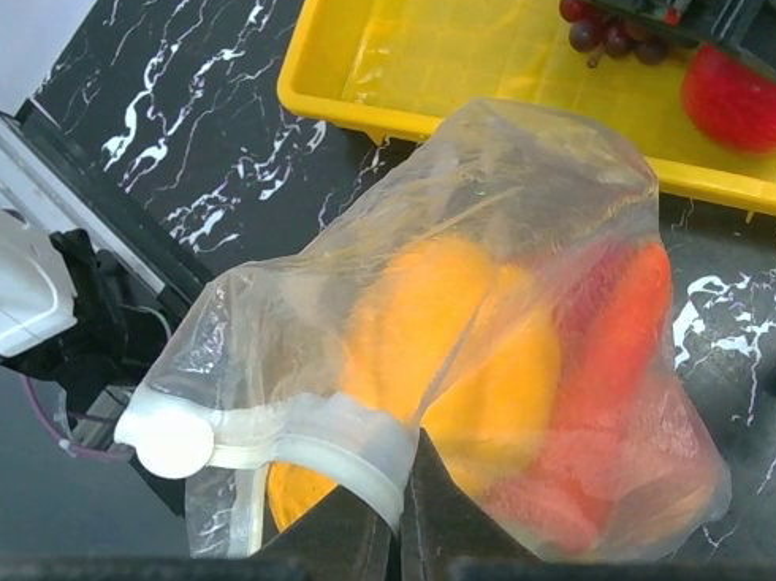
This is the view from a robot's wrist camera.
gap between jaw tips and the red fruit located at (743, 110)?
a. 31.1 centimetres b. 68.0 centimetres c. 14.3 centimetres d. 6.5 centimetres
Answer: a.
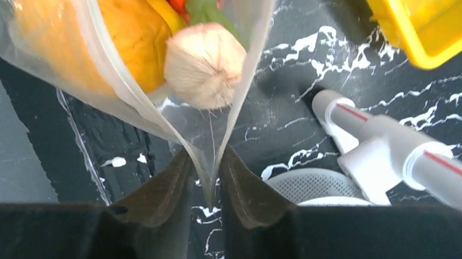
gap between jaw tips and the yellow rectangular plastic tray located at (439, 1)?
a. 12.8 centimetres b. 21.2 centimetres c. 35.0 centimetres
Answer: c.
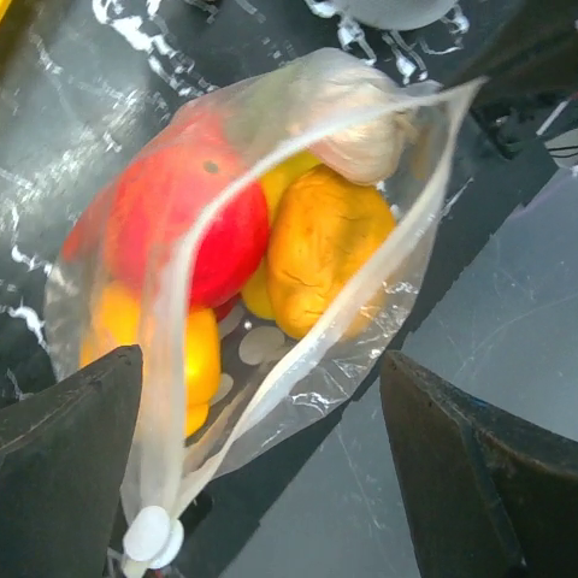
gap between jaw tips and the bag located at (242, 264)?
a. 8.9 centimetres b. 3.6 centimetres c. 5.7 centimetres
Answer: a.
